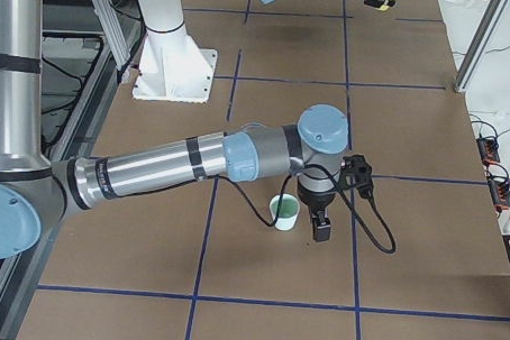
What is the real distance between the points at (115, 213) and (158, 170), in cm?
49.9
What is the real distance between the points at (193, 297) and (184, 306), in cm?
3.0
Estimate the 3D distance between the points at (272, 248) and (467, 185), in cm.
60.9
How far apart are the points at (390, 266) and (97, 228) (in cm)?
79.1
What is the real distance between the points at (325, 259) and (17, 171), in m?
0.742
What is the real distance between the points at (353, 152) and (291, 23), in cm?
70.4
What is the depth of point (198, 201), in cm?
118.5
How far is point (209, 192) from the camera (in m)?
1.202
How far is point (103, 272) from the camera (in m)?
1.062
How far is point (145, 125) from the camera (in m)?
1.353
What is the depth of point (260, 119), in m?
1.367
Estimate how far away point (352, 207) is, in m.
1.175
